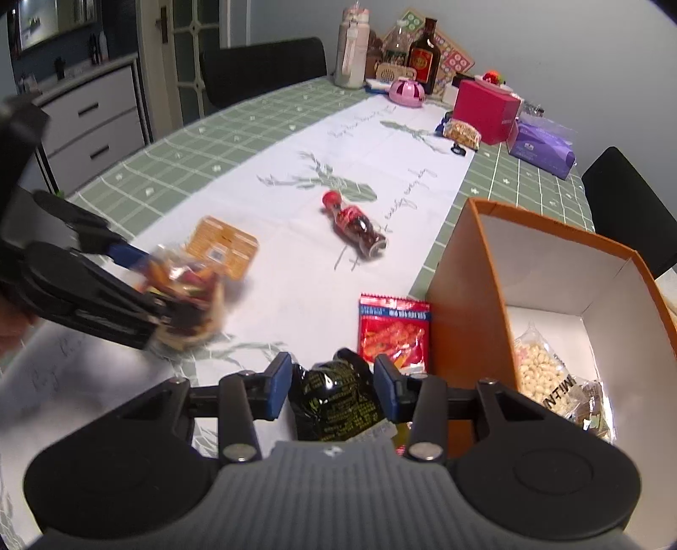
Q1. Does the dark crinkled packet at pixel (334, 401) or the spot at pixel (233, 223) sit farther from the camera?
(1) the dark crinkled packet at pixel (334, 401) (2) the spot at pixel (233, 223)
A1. (2)

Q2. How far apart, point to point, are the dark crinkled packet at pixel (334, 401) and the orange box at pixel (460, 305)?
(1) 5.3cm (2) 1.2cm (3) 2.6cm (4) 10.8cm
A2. (4)

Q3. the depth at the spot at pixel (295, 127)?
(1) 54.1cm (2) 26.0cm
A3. (1)

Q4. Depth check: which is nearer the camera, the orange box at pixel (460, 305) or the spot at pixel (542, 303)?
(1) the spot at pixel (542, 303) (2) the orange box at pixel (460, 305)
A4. (2)

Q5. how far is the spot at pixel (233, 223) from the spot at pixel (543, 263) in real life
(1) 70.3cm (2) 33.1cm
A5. (2)

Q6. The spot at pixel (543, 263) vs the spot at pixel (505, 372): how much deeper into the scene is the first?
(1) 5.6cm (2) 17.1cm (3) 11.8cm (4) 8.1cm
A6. (3)

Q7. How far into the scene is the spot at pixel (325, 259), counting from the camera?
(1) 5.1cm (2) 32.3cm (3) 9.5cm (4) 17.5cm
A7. (2)

